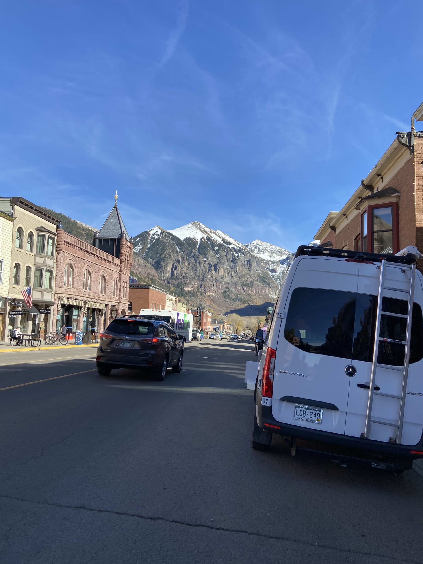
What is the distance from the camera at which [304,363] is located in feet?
16.4

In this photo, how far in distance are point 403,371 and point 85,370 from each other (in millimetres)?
11040

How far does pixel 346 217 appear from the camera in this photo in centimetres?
2358

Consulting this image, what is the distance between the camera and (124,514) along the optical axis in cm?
370

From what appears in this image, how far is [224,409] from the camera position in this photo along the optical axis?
8.75m

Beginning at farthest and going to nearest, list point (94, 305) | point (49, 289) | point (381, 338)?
point (94, 305)
point (49, 289)
point (381, 338)

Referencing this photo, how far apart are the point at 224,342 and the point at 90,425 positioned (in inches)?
2898

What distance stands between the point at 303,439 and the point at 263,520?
1.80m

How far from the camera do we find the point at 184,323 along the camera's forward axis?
147 feet

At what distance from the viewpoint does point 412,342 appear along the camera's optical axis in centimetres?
486

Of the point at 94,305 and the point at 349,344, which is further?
the point at 94,305

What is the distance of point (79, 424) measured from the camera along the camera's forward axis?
6625 mm

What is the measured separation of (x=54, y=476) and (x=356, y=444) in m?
3.17

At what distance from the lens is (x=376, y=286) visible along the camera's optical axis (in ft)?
16.6

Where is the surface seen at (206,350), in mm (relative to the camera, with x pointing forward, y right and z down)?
(33906, -417, 5296)

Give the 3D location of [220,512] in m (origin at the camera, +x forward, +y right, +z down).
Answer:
(3.87, 0.08, 2.04)

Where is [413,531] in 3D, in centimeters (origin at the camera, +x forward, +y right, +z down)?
(385, 177, 219)

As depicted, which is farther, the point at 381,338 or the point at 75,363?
the point at 75,363

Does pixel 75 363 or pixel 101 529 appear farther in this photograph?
pixel 75 363

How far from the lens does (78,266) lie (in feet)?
147

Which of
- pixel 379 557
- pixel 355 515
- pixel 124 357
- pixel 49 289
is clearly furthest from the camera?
pixel 49 289

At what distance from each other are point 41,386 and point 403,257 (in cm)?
811

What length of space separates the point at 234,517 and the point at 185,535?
0.57 metres
